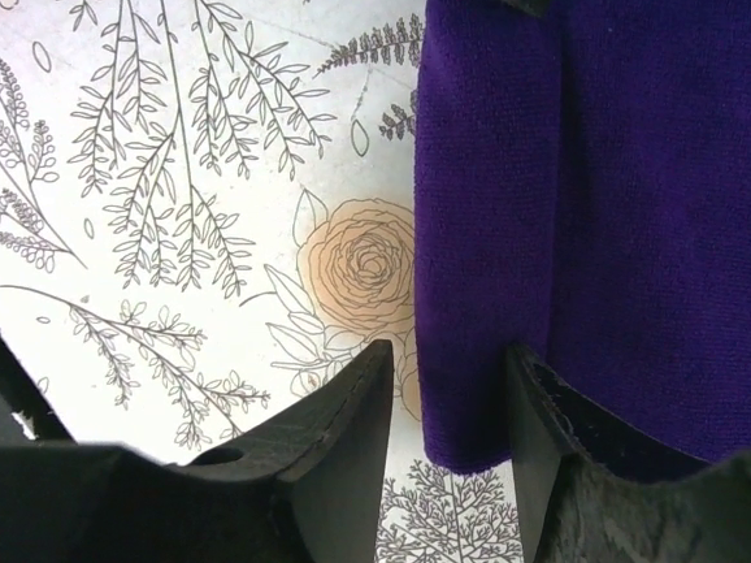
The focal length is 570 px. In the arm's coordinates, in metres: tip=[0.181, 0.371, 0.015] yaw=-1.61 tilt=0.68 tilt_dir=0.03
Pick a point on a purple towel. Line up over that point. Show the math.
Purple towel: pixel (707, 142)
Where the gripper would land: (447, 352)
Error right in the picture ~ 0.064 m
Error up in the picture ~ 0.055 m
Picture right, in the arm's axes = (cos(yaw), sin(yaw)) = (cos(-1.61), sin(-1.61)) = (-0.039, -0.999)
Picture up, in the arm's axes = (-sin(yaw), cos(yaw)) = (0.999, -0.039)
Move = error right * picture right + error up * picture up = 0.064 * (-0.039, -0.999) + 0.055 * (0.999, -0.039) = (0.052, -0.066) m
Target = tip + move = (0.181, 0.371) + (0.052, -0.066) = (0.233, 0.305) m
Length of the move = sqrt(0.052**2 + (-0.066)**2) = 0.084 m
Lined up already (within 0.02 m)? 0.084 >= 0.02, so no
